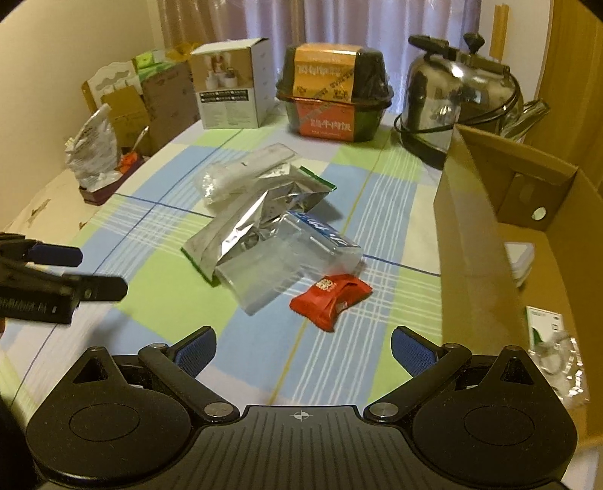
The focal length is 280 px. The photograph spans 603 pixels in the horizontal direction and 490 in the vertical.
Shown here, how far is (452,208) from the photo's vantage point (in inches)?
10.29

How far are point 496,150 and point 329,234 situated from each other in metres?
0.23

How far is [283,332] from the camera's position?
0.26m

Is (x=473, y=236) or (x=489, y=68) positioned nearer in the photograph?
(x=473, y=236)

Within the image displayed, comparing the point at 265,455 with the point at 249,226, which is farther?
the point at 249,226

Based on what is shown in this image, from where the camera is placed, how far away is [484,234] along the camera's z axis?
6.79 inches

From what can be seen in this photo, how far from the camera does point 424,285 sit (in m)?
0.28

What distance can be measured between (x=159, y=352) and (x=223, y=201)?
1.065 feet

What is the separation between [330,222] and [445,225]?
0.14 meters

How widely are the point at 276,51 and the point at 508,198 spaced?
1.39 meters

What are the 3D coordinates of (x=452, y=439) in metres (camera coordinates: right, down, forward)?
(0.031, 0.037, 0.043)

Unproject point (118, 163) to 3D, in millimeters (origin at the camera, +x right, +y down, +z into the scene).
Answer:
(-747, -402, 933)

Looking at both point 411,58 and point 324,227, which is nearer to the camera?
point 324,227

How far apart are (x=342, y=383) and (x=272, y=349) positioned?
6.9 centimetres

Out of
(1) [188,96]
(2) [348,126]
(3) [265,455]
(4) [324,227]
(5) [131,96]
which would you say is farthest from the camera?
(1) [188,96]

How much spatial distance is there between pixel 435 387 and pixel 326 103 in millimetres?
449

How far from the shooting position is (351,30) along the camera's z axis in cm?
102.3

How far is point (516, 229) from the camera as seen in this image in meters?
0.32

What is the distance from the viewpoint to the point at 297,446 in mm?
47

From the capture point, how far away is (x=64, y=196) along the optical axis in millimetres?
944

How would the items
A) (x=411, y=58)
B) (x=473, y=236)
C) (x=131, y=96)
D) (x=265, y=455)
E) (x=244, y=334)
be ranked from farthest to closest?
(x=411, y=58) > (x=131, y=96) > (x=244, y=334) > (x=473, y=236) > (x=265, y=455)

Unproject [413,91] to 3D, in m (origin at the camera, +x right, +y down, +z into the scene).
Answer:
(0.189, -0.286, 0.386)

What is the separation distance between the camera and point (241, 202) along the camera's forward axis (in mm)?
304
